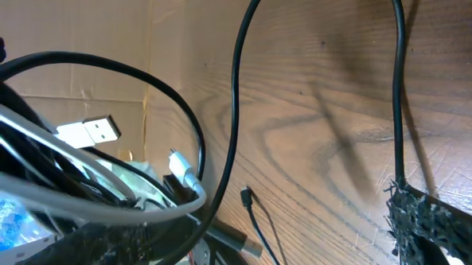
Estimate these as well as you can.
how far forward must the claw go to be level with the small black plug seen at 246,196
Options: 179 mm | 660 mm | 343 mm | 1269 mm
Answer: 179 mm
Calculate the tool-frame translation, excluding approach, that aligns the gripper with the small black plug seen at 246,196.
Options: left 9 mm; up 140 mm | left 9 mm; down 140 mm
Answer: left 9 mm; down 140 mm
